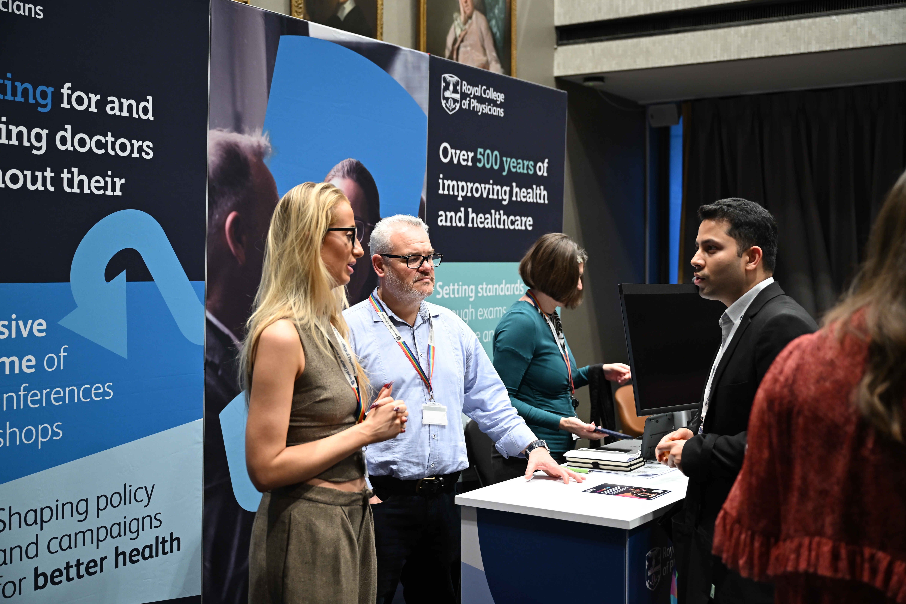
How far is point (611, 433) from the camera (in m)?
3.415
